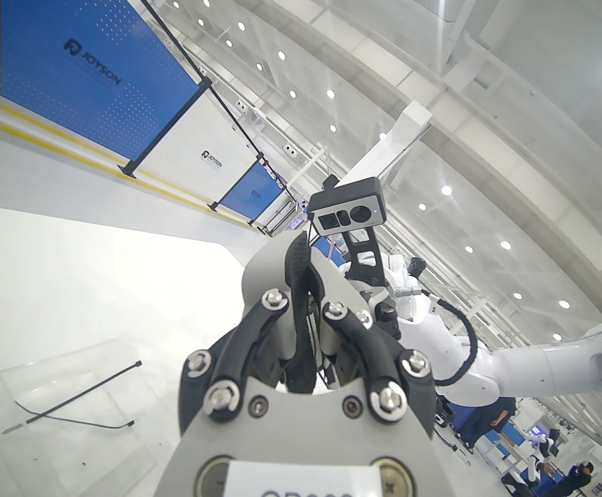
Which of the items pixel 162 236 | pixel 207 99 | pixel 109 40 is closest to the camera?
pixel 162 236

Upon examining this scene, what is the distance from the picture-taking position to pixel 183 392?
65mm

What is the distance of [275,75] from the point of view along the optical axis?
197.78 inches

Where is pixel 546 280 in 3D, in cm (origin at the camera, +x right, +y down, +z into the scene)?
(422.9, 56.3, 366.6)

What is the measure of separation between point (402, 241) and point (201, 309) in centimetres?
573.2

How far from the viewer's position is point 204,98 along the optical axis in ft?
6.857

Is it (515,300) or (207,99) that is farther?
(515,300)

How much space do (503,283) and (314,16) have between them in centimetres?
636.3

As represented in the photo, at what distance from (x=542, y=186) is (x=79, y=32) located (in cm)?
491.3

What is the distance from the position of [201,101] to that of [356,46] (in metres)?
3.025

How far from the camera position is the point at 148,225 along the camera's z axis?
5.758 ft

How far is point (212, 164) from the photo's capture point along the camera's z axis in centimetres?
274.7

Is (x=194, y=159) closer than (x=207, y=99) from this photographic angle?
No

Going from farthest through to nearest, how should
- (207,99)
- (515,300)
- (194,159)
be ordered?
(515,300), (194,159), (207,99)

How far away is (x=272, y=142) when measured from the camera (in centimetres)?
533.0

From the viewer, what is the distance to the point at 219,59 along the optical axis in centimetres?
502.6

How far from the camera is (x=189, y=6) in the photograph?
169.49 inches

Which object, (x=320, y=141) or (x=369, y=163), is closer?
(x=369, y=163)

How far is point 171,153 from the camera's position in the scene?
226.0 centimetres

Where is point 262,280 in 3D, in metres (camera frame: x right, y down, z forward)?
(-0.019, 0.014, 0.100)

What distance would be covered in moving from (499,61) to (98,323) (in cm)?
410.3

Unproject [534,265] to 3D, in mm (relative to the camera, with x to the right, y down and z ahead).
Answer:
(4011, 289, 3719)

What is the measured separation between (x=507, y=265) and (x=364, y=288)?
551.6 centimetres
